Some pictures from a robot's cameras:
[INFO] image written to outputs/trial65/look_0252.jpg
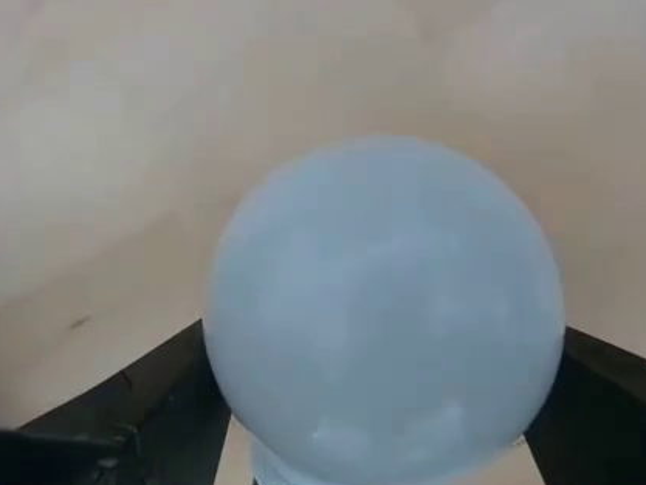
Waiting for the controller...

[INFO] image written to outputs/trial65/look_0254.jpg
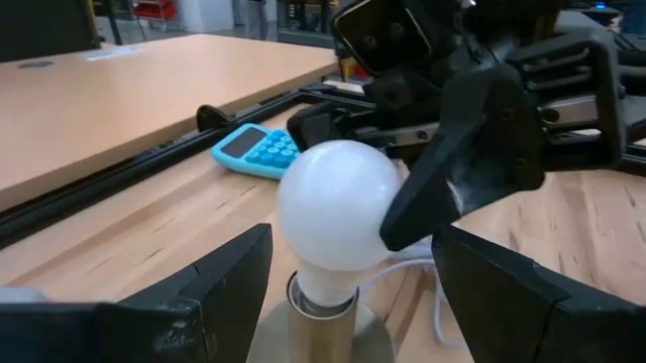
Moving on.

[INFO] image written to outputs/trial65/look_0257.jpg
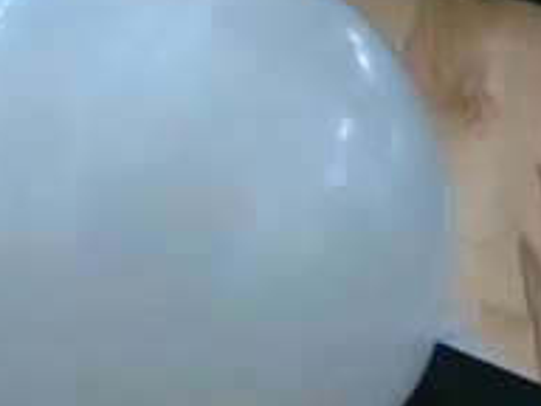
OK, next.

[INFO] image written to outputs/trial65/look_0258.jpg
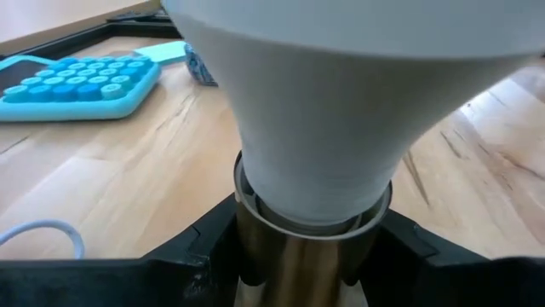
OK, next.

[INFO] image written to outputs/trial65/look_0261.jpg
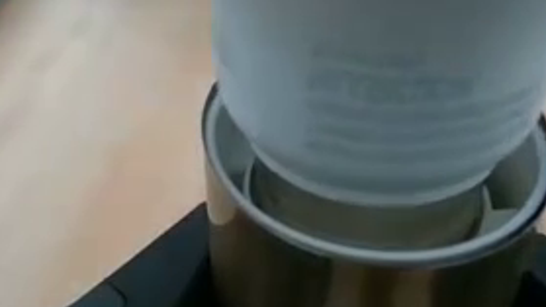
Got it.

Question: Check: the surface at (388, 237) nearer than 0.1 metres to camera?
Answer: Yes

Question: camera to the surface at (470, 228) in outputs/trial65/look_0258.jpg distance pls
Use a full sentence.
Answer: The distance between the lens and the surface at (470, 228) in outputs/trial65/look_0258.jpg is 0.146 metres.

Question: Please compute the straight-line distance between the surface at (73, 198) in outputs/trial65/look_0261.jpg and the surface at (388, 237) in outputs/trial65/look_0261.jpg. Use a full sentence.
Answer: A straight line from the surface at (73, 198) in outputs/trial65/look_0261.jpg to the surface at (388, 237) in outputs/trial65/look_0261.jpg would be 0.121 metres long.

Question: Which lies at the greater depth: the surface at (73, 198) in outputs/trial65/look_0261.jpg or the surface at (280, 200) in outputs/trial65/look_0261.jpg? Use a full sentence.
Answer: Of the surface at (73, 198) in outputs/trial65/look_0261.jpg and the surface at (280, 200) in outputs/trial65/look_0261.jpg, the one farther from the camera is the surface at (73, 198) in outputs/trial65/look_0261.jpg.

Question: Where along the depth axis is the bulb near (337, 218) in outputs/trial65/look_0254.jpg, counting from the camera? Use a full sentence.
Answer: The camera is separated from the bulb near (337, 218) in outputs/trial65/look_0254.jpg by 0.120 metres.

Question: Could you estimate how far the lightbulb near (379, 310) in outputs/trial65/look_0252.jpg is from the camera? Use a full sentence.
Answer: Judging by eye, the lightbulb near (379, 310) in outputs/trial65/look_0252.jpg is 0.069 metres from the camera.

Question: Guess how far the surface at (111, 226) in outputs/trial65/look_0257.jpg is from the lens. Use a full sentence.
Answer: Measured from the camera, the surface at (111, 226) in outputs/trial65/look_0257.jpg is 0.070 metres away.

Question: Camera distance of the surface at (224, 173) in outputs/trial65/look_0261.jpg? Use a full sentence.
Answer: Measured from the camera, the surface at (224, 173) in outputs/trial65/look_0261.jpg is 0.073 metres away.

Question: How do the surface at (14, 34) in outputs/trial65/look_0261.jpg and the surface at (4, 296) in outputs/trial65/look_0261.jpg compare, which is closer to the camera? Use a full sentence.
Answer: When the surface at (14, 34) in outputs/trial65/look_0261.jpg and the surface at (4, 296) in outputs/trial65/look_0261.jpg are compared by distance to the camera, the closer is the surface at (4, 296) in outputs/trial65/look_0261.jpg.

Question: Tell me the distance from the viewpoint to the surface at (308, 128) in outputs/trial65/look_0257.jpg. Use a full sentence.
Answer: From the lens, the surface at (308, 128) in outputs/trial65/look_0257.jpg is about 0.077 metres away.

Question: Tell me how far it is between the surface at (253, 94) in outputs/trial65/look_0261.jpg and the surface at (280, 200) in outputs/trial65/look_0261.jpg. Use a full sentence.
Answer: From the surface at (253, 94) in outputs/trial65/look_0261.jpg to the surface at (280, 200) in outputs/trial65/look_0261.jpg it is 0.013 metres.

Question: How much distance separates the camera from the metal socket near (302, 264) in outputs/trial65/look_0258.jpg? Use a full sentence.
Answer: In camera coordinates, the metal socket near (302, 264) in outputs/trial65/look_0258.jpg has a depth of 0.070 metres.

